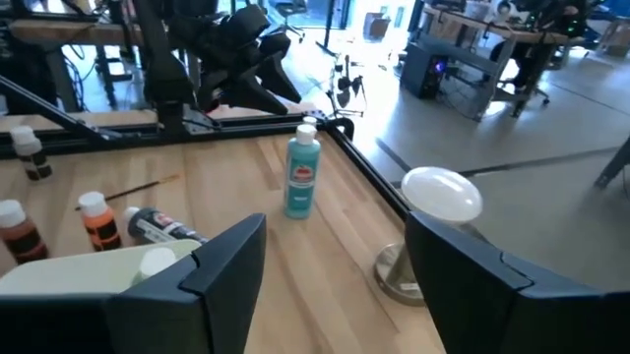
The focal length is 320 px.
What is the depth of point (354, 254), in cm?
50.3
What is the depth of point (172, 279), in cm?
6.2
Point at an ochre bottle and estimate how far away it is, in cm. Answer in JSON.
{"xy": [21, 236], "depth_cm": 38.2}
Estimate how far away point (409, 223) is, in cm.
10.6
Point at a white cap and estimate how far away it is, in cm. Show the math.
Position in the image: (93, 205)
Opposite edges: (88, 193), (97, 216)
Apparent size = sqrt((97 - 88)^2 + (216 - 193)^2) = 25 px
Real size ≈ 3.1 cm
Distance from the camera = focal length * real size / apparent size = 320 * 3.1 / 25 = 39.7 cm
